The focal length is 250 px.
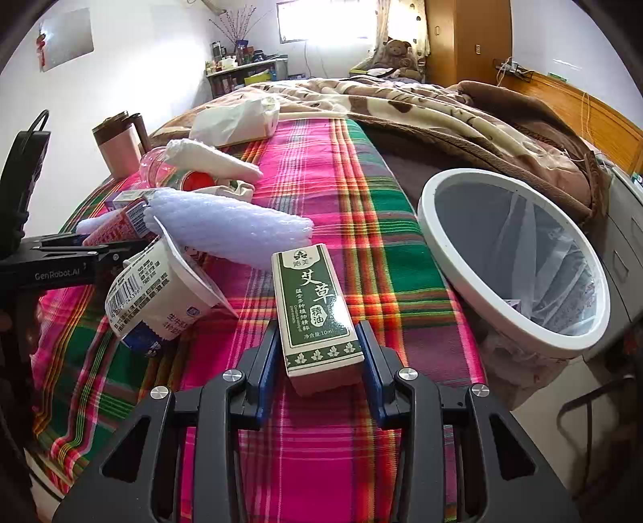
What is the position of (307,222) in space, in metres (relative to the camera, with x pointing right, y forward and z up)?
(-0.005, 0.151, 0.028)

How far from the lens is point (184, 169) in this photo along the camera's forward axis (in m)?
0.194

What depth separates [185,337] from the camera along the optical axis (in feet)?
0.443

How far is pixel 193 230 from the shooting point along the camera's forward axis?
136 millimetres

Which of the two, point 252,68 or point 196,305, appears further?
point 252,68

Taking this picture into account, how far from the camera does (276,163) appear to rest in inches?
11.10

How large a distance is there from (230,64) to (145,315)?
2.568m

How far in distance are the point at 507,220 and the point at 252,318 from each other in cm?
32.6

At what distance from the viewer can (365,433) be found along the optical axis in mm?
94

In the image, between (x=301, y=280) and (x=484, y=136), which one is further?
(x=484, y=136)

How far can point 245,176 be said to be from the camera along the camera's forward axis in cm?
23.0

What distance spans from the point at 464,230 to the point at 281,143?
28.0cm

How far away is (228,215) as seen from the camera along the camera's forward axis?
13.9 cm

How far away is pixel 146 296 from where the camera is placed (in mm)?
101

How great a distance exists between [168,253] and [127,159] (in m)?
0.434

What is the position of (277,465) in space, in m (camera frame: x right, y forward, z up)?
(-0.017, 0.085, -0.090)

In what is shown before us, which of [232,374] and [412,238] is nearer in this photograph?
[232,374]
